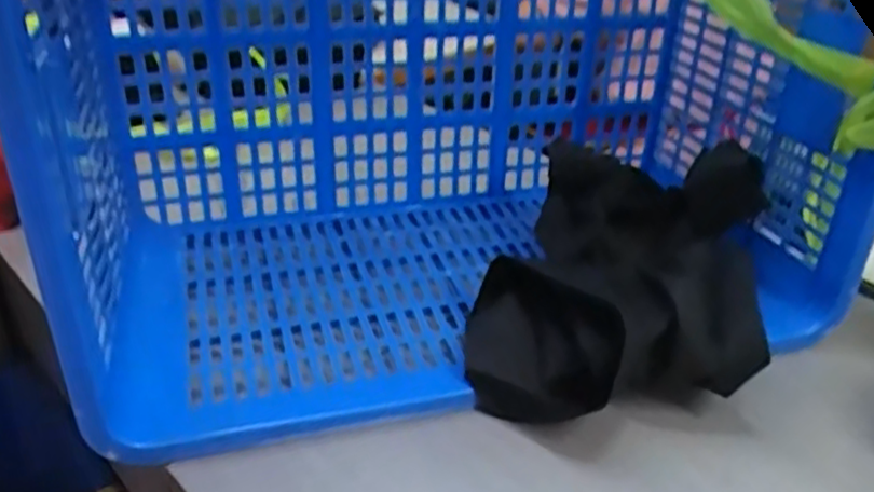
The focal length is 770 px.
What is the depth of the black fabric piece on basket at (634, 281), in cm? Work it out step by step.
Endpoints: (464, 335), (766, 335)
Physical span ≈ 24.7 cm
Span in the image = 766 − 464 = 302 px
Depth = focal length × physical span / span in the image = 770 × 24.7 / 302 = 63.0 cm
